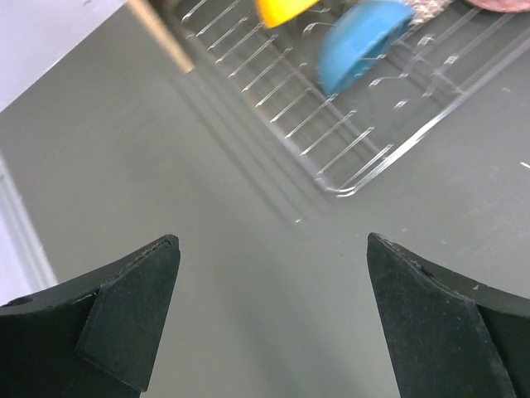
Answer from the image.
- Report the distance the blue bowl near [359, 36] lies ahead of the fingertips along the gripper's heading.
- About 23.9 centimeters
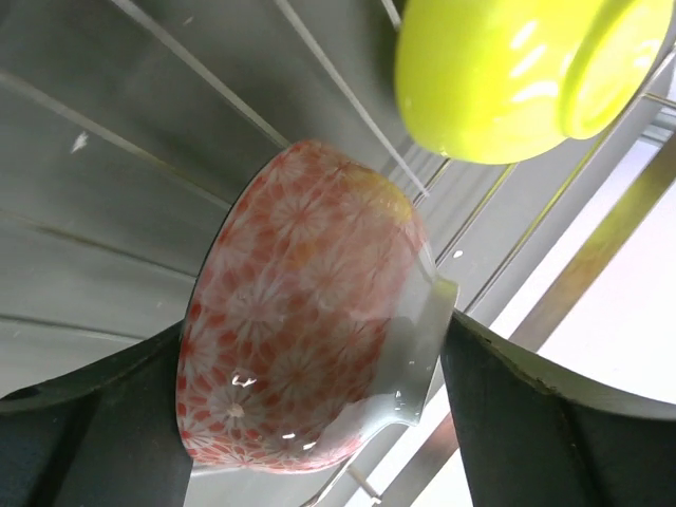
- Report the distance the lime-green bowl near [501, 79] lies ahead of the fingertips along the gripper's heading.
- About 5.5 centimeters
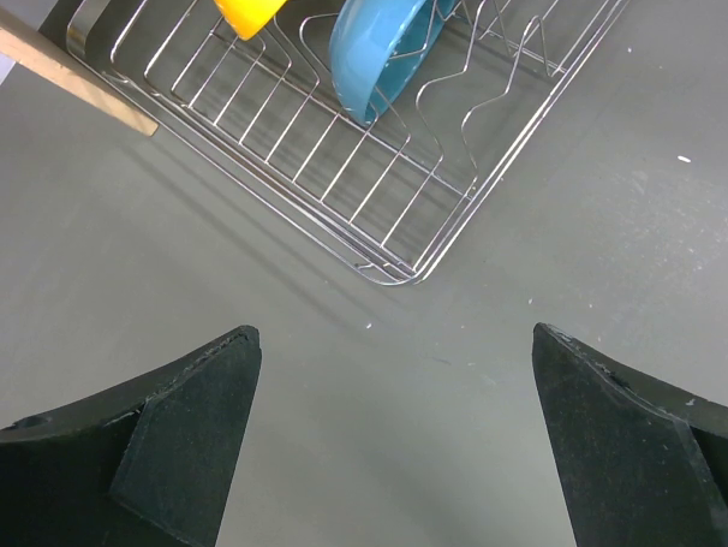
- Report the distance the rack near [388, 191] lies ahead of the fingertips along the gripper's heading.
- About 20.5 centimeters
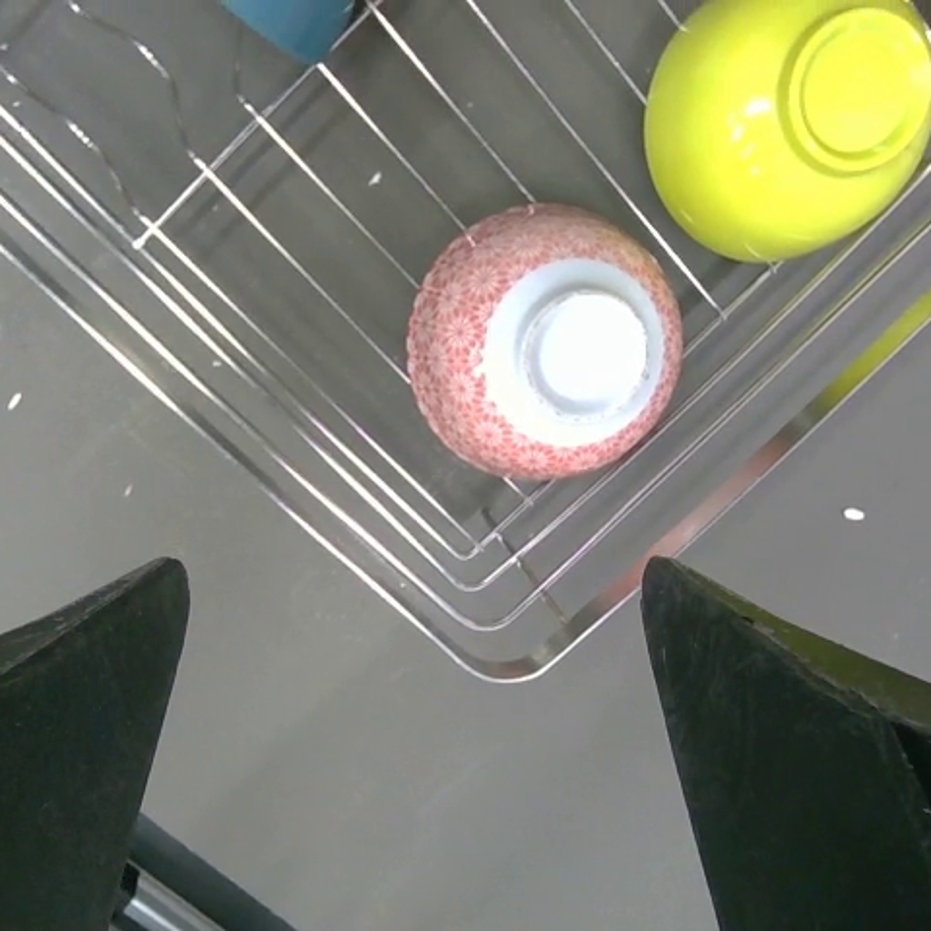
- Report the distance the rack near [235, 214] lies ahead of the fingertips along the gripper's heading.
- About 21.4 centimeters
